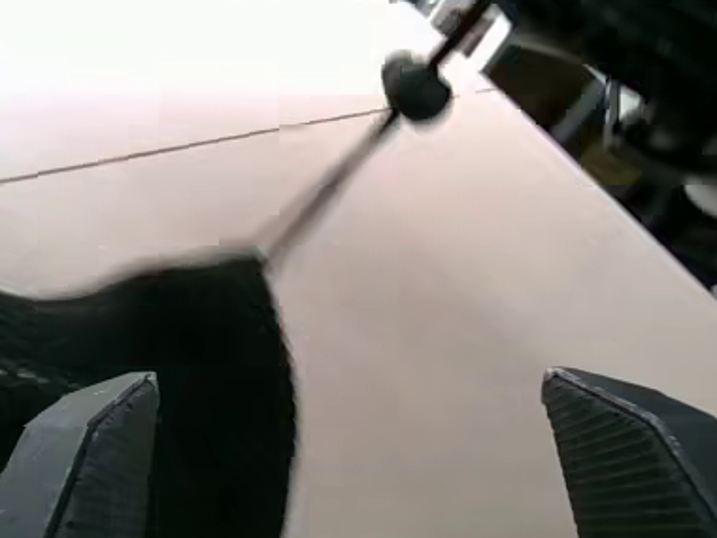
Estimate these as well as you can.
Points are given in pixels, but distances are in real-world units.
Point (221, 167) and point (638, 416): distance? Answer in a sentence.
The Euclidean distance from point (221, 167) to point (638, 416) measures 31.1 centimeters.

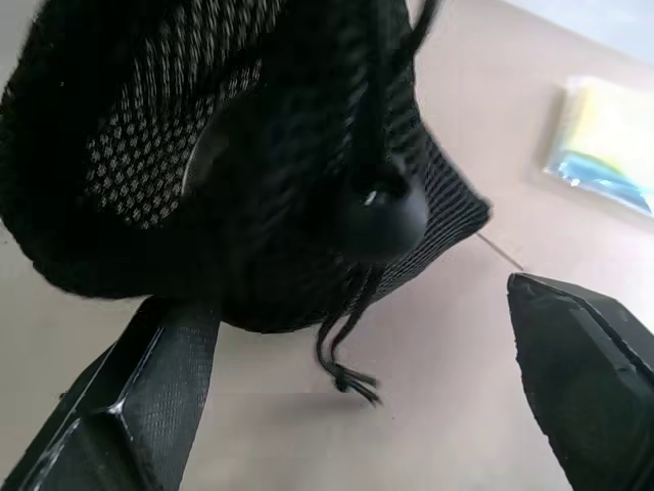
Point (440, 435) and point (185, 429): distance? Answer in a sentence.
The Euclidean distance from point (440, 435) to point (185, 429) measures 8.2 centimeters.

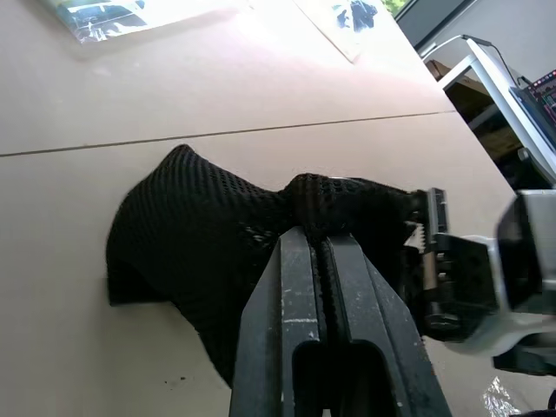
Point (23, 39) and point (256, 132): distance? Answer in a sentence.
The Euclidean distance from point (23, 39) to point (256, 132) measures 16.1 centimeters.

